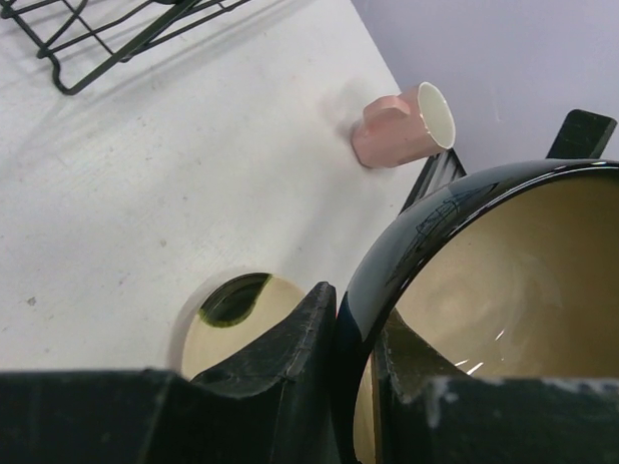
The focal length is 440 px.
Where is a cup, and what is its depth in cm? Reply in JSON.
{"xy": [403, 132], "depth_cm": 49.7}
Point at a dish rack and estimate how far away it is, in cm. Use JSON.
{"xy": [70, 25], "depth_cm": 31.2}
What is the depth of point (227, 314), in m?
0.359
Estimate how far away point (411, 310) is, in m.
0.157
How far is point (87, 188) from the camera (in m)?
0.300
